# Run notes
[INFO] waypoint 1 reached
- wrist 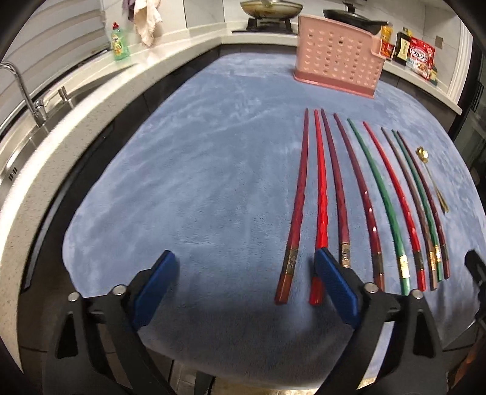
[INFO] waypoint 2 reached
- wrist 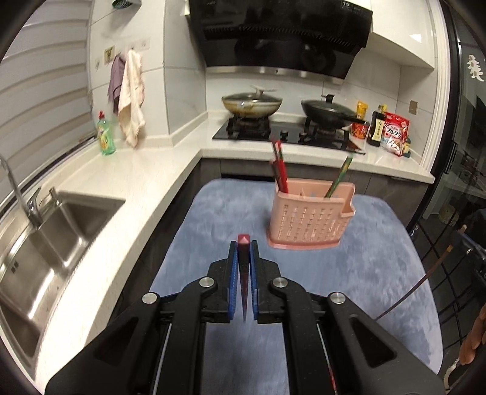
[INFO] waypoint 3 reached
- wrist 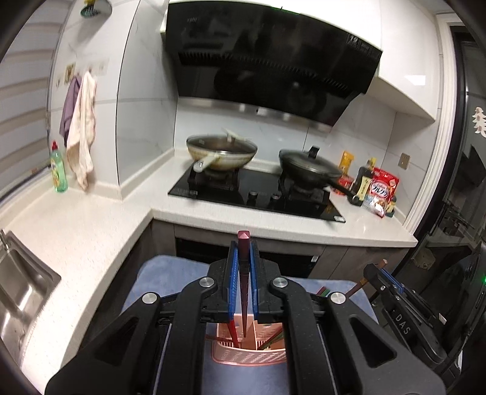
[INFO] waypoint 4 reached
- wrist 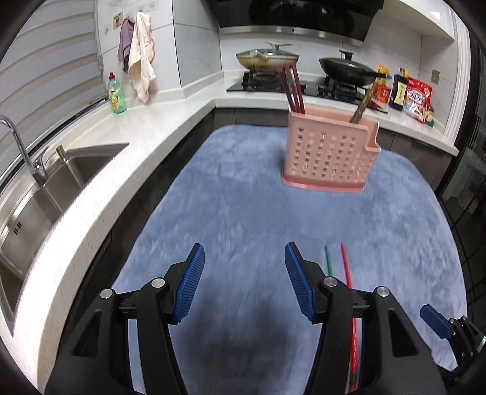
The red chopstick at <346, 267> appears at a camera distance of 23.1 cm.
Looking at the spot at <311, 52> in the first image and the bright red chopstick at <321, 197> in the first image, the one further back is the spot at <311, 52> in the first image.
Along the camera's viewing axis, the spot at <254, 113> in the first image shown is 23.0 cm out.
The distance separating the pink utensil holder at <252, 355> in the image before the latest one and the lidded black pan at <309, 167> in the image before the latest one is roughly 68.6 cm.
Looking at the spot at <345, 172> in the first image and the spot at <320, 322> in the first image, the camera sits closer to the spot at <320, 322> in the first image.
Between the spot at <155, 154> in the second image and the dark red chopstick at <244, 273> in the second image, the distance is 72.3 cm.
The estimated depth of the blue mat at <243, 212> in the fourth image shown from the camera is 31.5 cm.
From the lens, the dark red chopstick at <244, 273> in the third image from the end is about 12.2 cm away.
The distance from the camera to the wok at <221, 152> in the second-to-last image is 70.7 cm.
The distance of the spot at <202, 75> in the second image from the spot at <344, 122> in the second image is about 90.0 cm.
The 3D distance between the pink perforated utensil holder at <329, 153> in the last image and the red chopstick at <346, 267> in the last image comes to 19.1 cm.
